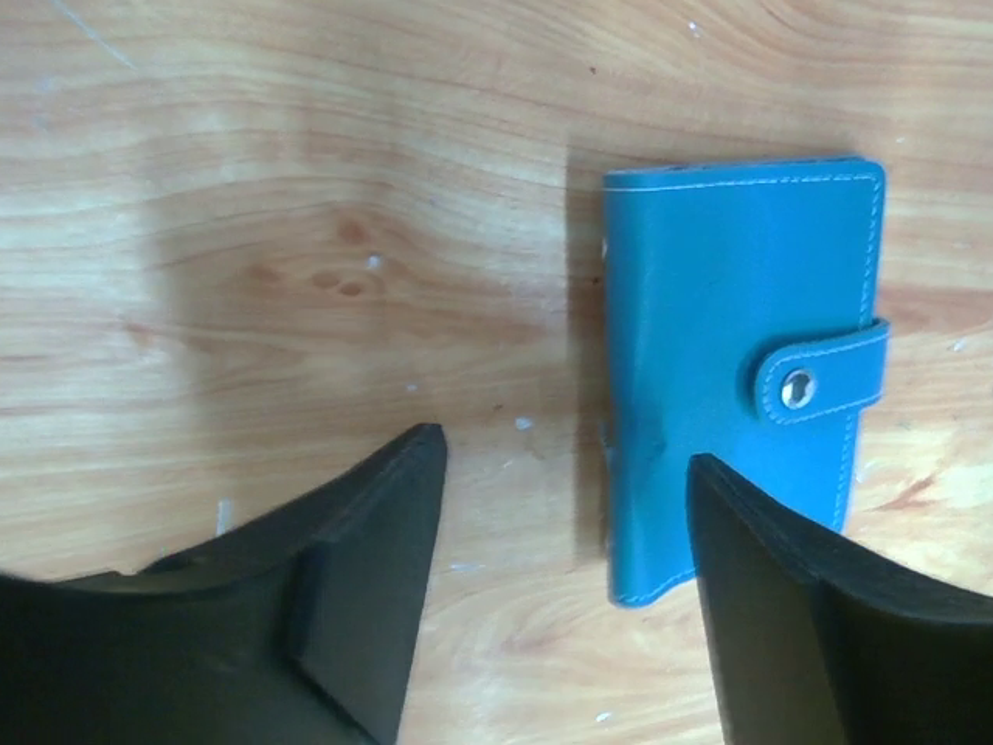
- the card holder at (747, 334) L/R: right
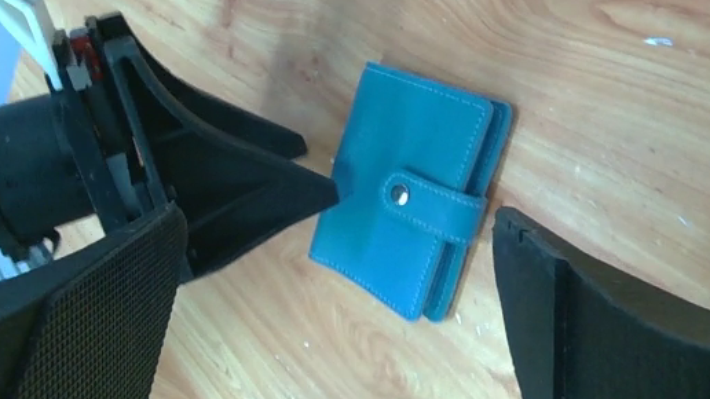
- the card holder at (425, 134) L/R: right
